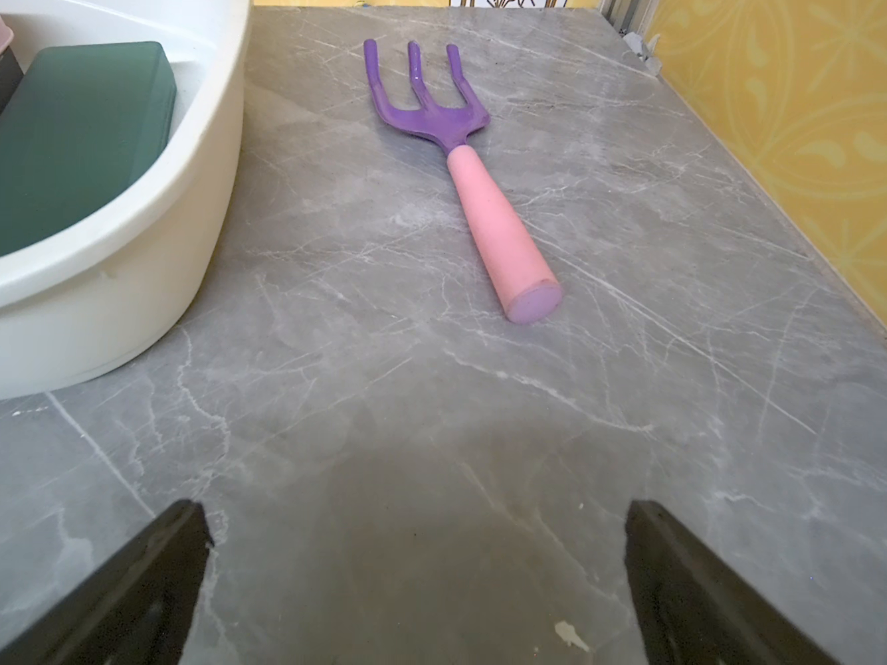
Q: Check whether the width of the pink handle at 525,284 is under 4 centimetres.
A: Yes.
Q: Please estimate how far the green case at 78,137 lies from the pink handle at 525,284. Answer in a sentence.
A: It's about 22.1 centimetres.
